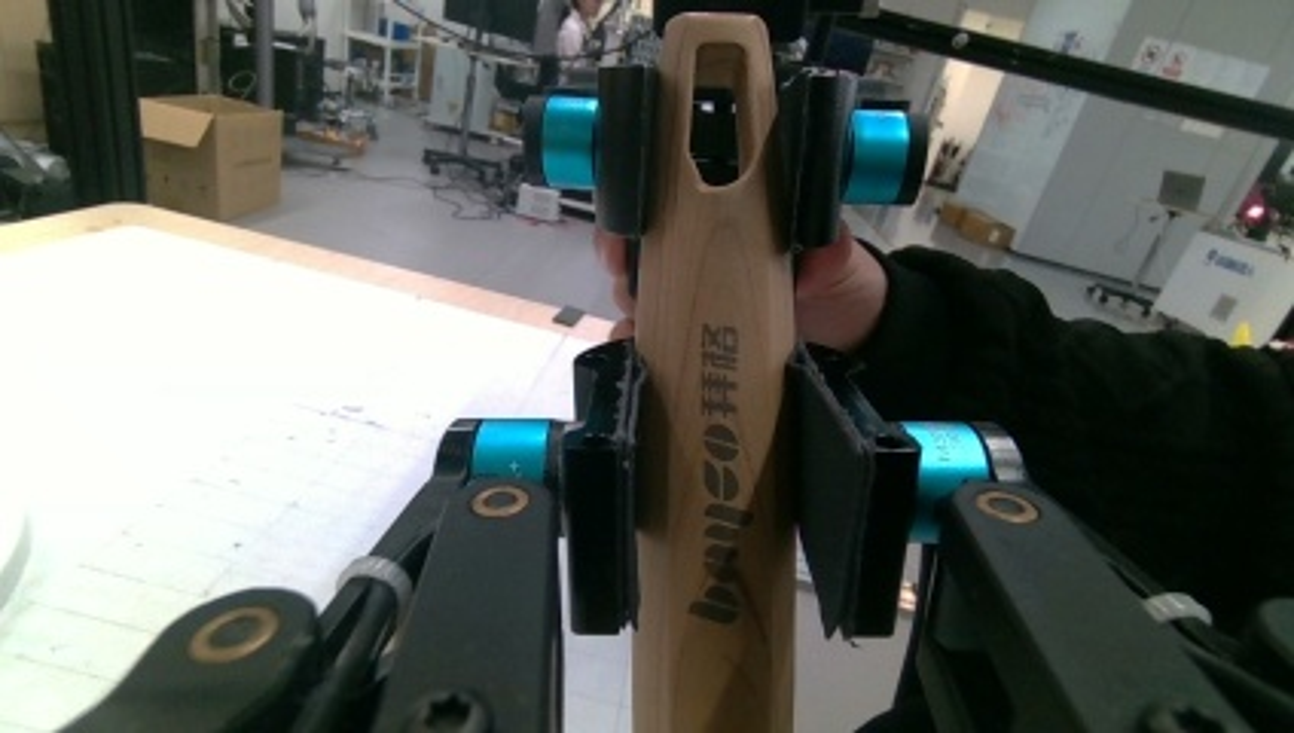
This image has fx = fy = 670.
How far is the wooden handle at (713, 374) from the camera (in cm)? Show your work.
Physical size ~ 1.7 cm
Endpoints: (651, 374), (782, 374)
Apparent size = 782 - 651 = 131 px
Depth = focal length * physical size / apparent size = 670 * 1.7 / 131 = 8.7 cm
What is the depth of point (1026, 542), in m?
0.065
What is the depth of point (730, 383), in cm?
8.2
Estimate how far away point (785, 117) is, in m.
0.088
